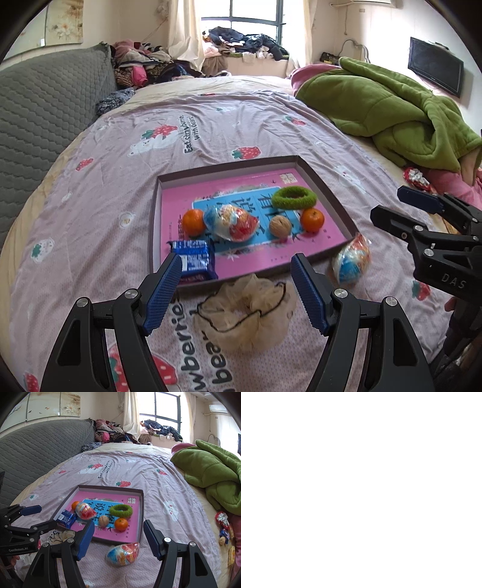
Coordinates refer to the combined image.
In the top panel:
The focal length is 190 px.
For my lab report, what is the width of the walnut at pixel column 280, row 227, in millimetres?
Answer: 34 millimetres
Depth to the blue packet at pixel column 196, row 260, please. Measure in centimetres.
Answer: 22.2 centimetres
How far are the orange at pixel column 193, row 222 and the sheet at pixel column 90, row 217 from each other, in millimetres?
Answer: 234 millimetres
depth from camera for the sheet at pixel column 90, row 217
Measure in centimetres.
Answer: 28.6 centimetres
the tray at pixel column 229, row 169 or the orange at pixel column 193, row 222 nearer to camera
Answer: The orange
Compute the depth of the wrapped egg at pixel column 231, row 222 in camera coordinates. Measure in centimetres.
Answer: 23.7 centimetres
